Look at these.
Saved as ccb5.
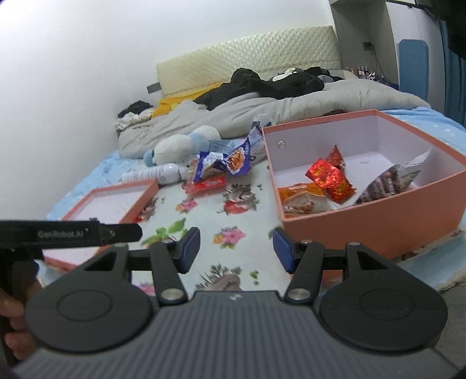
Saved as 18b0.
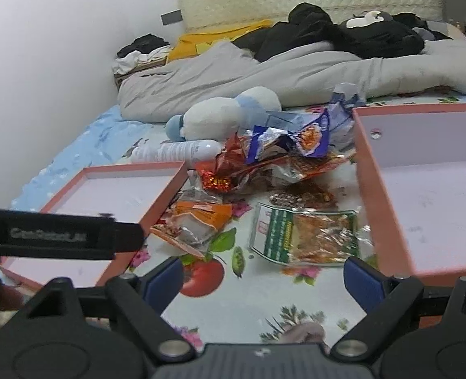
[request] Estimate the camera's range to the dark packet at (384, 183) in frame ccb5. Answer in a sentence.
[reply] It's 27.1 cm away.
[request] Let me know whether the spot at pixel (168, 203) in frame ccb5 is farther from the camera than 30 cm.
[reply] Yep
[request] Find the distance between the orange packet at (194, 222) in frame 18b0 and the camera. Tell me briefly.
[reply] 44.2 cm, roughly.
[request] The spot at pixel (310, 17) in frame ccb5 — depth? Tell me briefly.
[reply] About 160.0 cm from the camera.
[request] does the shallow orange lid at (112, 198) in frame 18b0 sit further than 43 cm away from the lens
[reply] Yep
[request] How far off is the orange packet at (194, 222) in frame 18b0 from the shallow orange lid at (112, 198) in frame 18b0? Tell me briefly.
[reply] Roughly 27.5 cm.
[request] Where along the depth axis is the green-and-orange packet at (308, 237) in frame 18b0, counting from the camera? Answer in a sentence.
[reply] I'd estimate 39.9 cm.
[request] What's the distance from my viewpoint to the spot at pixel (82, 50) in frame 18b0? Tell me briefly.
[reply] 161.3 cm, roughly.
